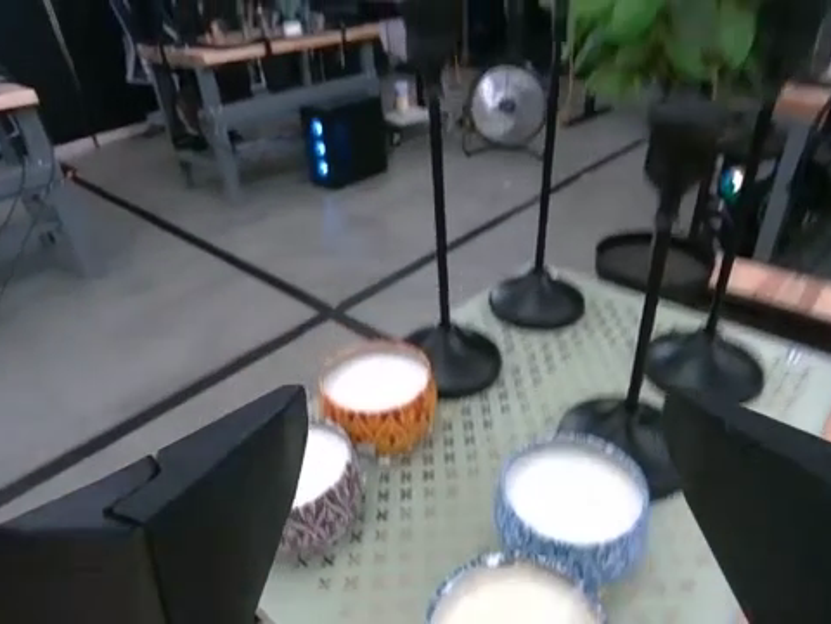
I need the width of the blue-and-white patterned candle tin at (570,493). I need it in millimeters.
64 mm
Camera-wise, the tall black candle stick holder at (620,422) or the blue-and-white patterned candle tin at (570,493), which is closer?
The blue-and-white patterned candle tin
